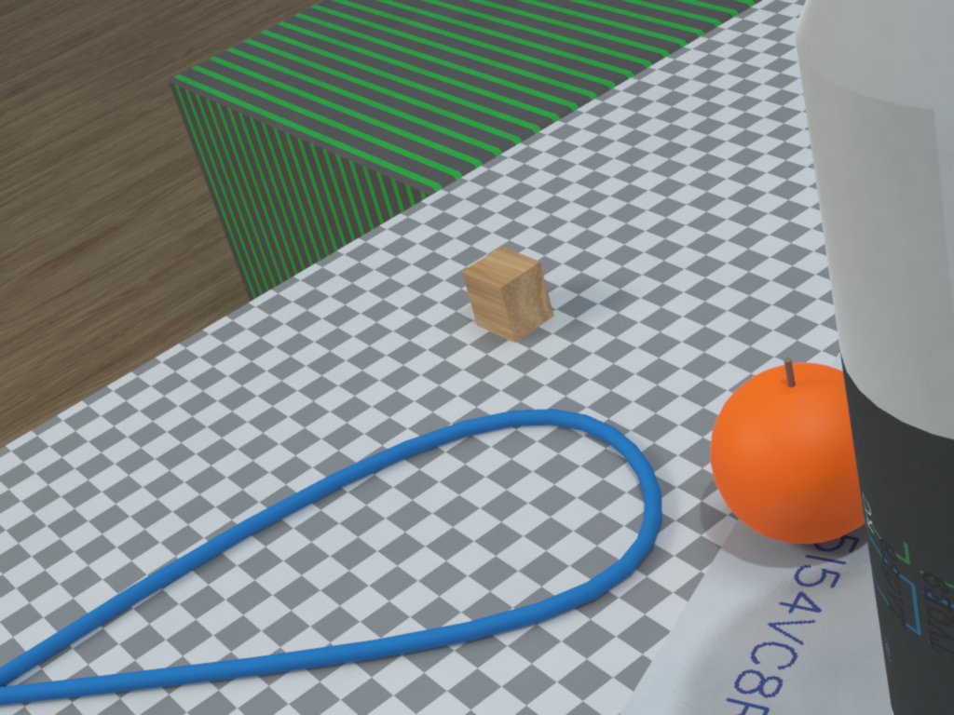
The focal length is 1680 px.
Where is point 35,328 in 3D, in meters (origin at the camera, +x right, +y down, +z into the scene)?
(-0.622, -0.041, 2.374)

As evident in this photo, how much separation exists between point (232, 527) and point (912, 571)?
316 mm

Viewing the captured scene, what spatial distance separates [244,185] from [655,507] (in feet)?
4.453

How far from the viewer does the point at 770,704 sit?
0.506 metres

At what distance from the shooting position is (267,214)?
187.0 centimetres

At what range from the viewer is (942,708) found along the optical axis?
1.315ft

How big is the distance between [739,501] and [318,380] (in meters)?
0.232

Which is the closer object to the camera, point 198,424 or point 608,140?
point 198,424

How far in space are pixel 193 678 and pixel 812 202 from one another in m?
0.343

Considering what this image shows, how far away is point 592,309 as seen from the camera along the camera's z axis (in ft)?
2.326

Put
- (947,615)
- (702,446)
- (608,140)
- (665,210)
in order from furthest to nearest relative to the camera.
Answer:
(608,140) → (665,210) → (702,446) → (947,615)

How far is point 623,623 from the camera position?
55.0 cm

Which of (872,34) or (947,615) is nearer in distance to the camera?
(872,34)

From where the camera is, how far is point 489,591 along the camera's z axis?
0.579 m

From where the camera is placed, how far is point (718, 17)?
66.31 inches

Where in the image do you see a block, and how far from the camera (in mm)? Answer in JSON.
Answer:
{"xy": [508, 293], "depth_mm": 691}

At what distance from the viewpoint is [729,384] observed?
0.643m

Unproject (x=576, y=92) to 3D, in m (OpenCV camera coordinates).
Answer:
(0.095, -0.255, 1.620)
